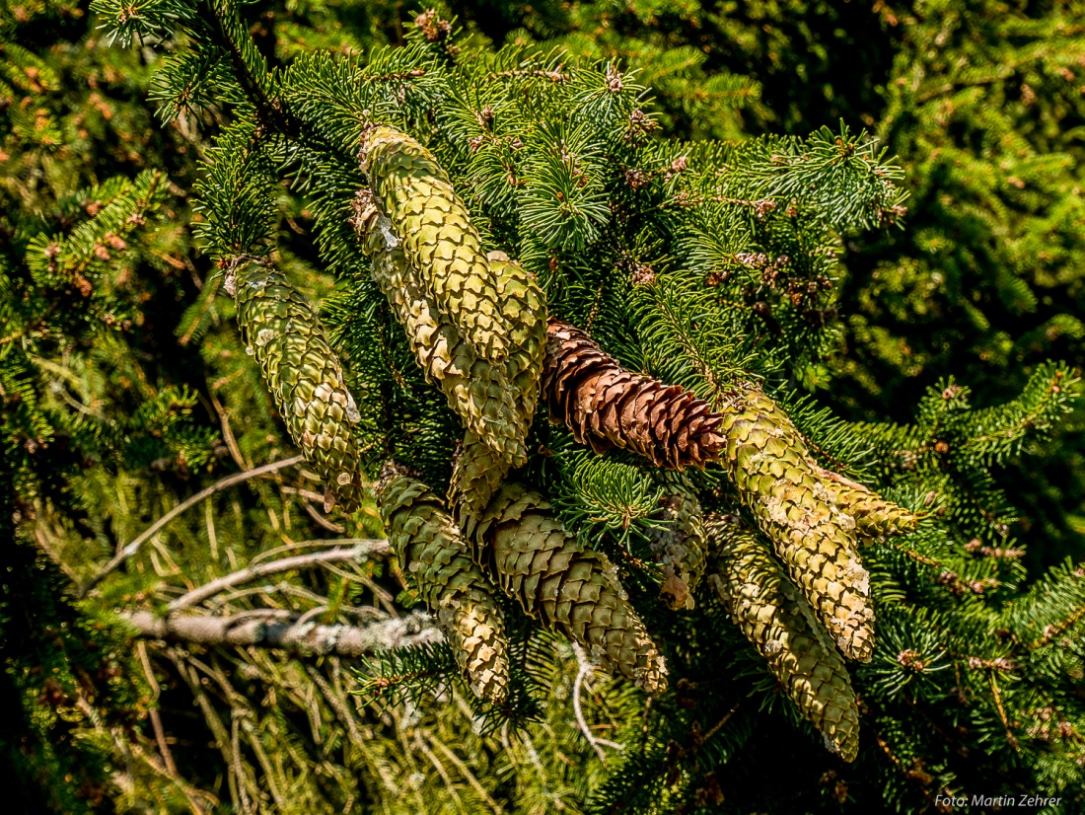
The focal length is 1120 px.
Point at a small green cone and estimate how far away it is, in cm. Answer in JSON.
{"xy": [800, 518], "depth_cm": 45.1}
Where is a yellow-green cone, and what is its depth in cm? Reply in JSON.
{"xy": [460, 360], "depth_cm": 46.0}
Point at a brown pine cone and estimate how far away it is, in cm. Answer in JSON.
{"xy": [622, 405], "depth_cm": 47.9}
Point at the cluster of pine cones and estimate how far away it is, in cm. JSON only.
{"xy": [601, 413], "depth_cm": 48.5}
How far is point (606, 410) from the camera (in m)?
0.48
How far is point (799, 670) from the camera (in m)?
0.51
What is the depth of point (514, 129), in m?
0.57
